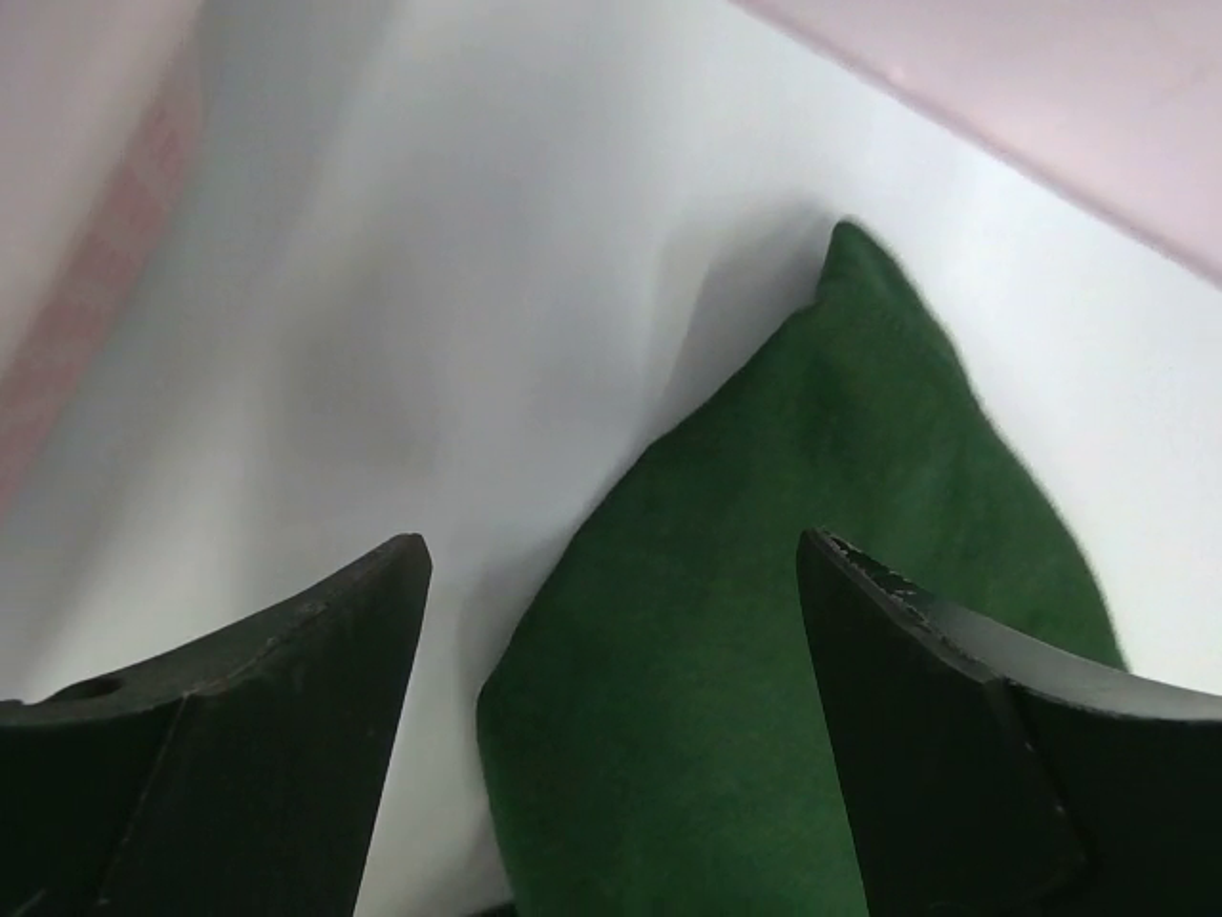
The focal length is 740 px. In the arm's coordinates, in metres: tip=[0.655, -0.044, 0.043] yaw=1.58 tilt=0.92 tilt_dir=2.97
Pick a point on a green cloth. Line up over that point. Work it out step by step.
Green cloth: at (659, 772)
Going straight down, the gripper lands at: (586, 528)
Gap right in the image ≈ 0.016 m
Gap up in the image ≈ -0.059 m
Image right, in the arm's axes = (cos(yaw), sin(yaw)) = (cos(1.58), sin(1.58)) = (-0.009, 1.000)
Image up, in the arm's axes = (-sin(yaw), cos(yaw)) = (-1.000, -0.009)
Move = gap right * image right + gap up * image up = 0.016 * (-0.009, 1.000) + (-0.059) * (-1.000, -0.009) = (0.059, 0.017) m
New position = tip + move = (0.655, -0.044) + (0.059, 0.017) = (0.714, -0.027) m
Length of the move = sqrt(0.059^2 + 0.017^2) = 0.061 m
Already lined up (within 0.02 m)? 0.061 >= 0.02, so no
